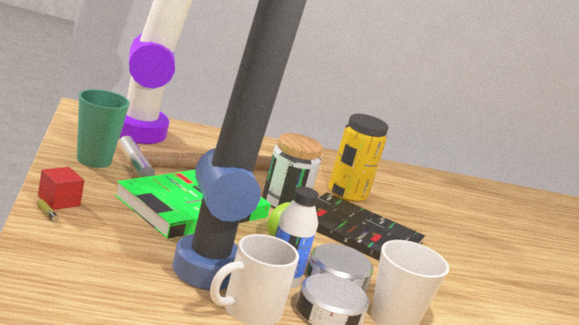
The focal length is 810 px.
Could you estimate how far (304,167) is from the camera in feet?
3.930

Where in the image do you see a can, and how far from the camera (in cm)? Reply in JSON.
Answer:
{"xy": [340, 264], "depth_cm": 104.7}

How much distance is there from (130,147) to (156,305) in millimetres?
387

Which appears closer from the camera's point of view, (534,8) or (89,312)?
(89,312)

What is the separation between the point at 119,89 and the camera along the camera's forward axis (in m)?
1.586

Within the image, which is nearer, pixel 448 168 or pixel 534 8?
pixel 534 8

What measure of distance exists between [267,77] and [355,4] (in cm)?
72.4

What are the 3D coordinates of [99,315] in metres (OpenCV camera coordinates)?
(-0.207, 0.166, 0.879)

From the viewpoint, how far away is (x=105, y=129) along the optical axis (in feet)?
3.868

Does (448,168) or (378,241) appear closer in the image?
(378,241)

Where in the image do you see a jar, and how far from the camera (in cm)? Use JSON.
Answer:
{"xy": [358, 157], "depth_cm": 129.3}

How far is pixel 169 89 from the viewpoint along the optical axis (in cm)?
159.7

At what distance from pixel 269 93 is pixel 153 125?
467 mm

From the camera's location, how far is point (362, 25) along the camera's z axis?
1586mm

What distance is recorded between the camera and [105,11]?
4.992 ft

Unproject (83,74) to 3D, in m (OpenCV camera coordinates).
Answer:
(-0.399, -0.171, 1.566)

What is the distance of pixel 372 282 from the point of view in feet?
3.601

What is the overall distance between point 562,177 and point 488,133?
21.0cm

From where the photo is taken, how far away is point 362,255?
1084mm
